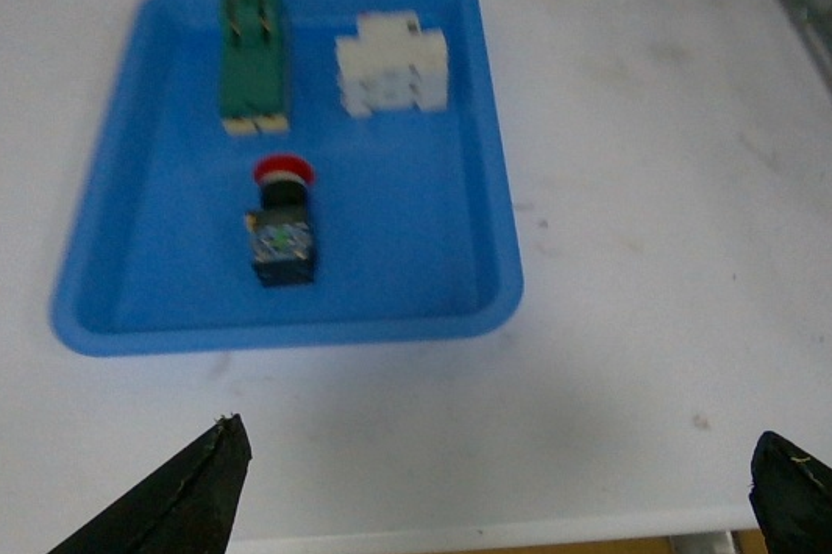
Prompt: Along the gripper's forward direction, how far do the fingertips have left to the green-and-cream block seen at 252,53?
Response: 373 millimetres

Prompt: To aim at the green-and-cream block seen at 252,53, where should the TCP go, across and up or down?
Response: 131 millimetres left, 0 millimetres up

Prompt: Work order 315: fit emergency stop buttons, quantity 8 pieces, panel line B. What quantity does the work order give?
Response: The work order gives a quantity of 8 pieces.

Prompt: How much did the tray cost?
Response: Can't tell from the photo

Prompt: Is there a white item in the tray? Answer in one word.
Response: Yes

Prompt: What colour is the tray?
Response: Bright blue

